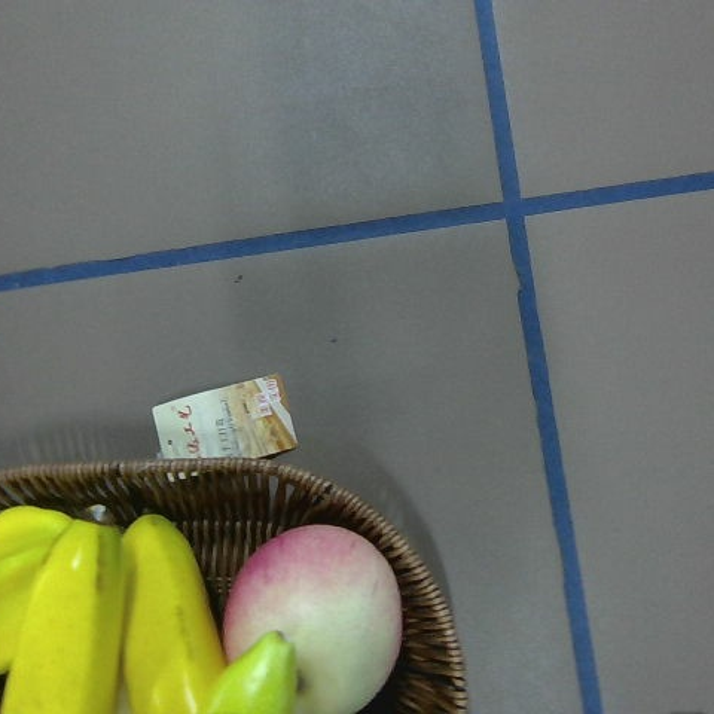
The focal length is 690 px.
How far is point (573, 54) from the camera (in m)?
0.394
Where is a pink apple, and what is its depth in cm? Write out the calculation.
Location: (317, 583)
Opposite edges: (247, 561), (390, 670)
Size in the image = √((390 - 247)² + (670 - 561)²) = 180 px
Physical size ≈ 8.0 cm
Distance from the camera = focal length × physical size / size in the image = 690 × 8.0 / 180 = 30.7 cm
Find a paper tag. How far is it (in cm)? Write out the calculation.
Location: (238, 420)
Opposite edges: (159, 442), (288, 410)
Size in the image = √((288 - 159)² + (442 - 410)²) = 133 px
Physical size ≈ 7.2 cm
Distance from the camera = focal length × physical size / size in the image = 690 × 7.2 / 133 = 37.4 cm
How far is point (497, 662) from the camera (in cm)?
36.6
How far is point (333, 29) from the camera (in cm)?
40.2
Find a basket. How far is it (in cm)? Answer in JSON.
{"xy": [228, 505], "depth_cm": 36.0}
